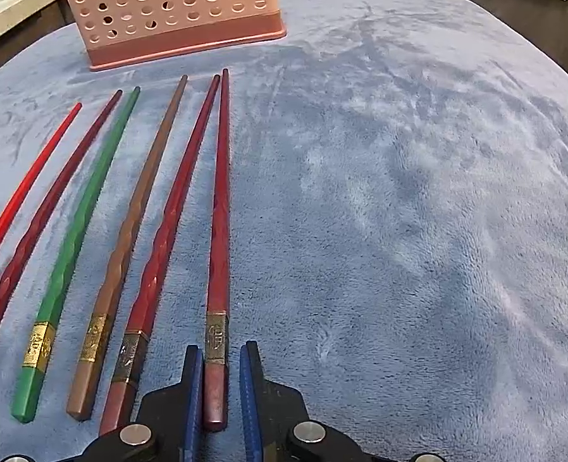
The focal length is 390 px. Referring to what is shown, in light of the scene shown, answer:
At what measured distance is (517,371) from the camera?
0.11 metres

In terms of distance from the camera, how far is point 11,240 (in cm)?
16.7

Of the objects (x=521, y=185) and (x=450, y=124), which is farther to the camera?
(x=450, y=124)

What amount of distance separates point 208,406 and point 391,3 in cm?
46.0

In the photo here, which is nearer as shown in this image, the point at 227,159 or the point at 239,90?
the point at 227,159

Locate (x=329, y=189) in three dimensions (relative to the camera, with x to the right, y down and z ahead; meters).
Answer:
(0.020, -0.018, 0.172)

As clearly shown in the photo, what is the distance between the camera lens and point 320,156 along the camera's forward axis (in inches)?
7.42

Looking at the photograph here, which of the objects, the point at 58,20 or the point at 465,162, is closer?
the point at 465,162

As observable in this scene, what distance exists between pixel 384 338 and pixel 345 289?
2.3cm

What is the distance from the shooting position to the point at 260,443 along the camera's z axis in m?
0.07

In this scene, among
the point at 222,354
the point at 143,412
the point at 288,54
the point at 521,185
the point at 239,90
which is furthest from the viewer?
the point at 288,54

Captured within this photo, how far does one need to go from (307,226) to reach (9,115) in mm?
299

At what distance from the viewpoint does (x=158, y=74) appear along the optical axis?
0.918 feet

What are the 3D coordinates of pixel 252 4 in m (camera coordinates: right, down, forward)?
(-0.019, -0.192, 0.291)

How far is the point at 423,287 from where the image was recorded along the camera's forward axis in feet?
0.44

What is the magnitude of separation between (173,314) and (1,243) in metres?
0.11

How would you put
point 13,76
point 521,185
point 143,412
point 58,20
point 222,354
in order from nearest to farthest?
point 143,412
point 222,354
point 521,185
point 13,76
point 58,20

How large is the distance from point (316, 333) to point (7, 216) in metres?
0.17

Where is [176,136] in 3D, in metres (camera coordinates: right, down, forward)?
(-0.060, -0.054, 0.213)

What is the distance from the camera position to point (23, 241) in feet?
0.52

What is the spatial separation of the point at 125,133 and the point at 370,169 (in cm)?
14.7

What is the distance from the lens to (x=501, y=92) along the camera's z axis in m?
0.24

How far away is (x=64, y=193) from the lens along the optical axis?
18.9cm
